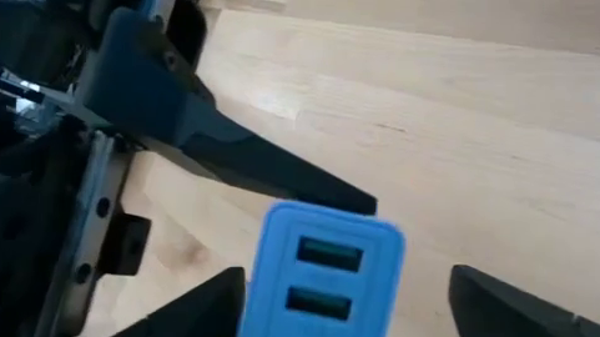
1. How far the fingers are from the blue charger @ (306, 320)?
0.033 meters
